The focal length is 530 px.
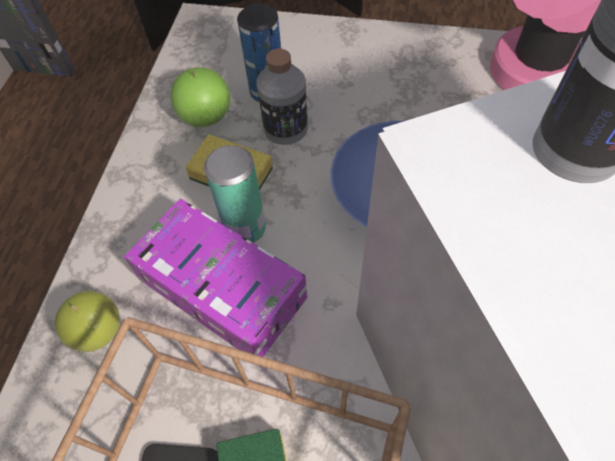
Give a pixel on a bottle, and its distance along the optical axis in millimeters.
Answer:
(283, 99), 660 millimeters

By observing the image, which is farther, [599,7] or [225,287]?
[225,287]

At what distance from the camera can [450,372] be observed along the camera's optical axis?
0.35 metres

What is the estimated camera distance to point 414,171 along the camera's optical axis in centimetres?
32.2

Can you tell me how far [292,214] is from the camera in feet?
2.22

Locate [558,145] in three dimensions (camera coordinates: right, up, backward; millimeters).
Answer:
(143, 48, -302)

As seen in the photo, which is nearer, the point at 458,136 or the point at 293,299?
the point at 458,136

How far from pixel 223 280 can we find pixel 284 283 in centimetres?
6.5

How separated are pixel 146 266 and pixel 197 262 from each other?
55 millimetres

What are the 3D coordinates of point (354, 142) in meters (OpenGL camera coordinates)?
(0.062, 0.116, -0.696)

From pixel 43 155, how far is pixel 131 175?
1303 millimetres

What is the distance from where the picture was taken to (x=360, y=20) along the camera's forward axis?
0.86 metres

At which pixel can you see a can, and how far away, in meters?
(257, 39), 0.675 meters

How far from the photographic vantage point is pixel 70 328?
21.49 inches

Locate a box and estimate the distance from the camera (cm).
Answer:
(219, 278), 56.4 cm

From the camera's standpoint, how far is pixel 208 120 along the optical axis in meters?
0.72

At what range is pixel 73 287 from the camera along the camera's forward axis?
2.077ft

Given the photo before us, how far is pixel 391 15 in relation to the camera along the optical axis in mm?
2134

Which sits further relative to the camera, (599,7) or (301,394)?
(301,394)

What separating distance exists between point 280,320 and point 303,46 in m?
0.47
